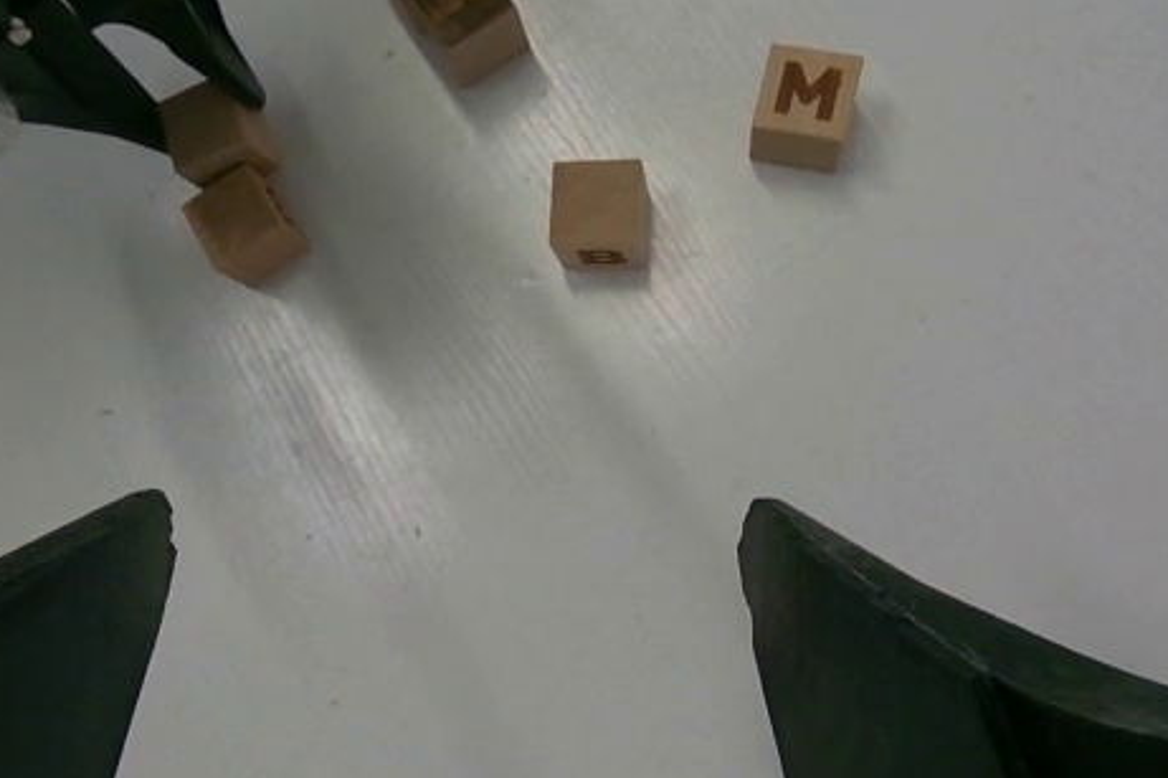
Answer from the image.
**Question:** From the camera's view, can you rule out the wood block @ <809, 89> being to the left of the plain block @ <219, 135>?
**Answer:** yes

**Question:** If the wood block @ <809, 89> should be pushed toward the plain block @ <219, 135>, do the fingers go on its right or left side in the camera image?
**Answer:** right

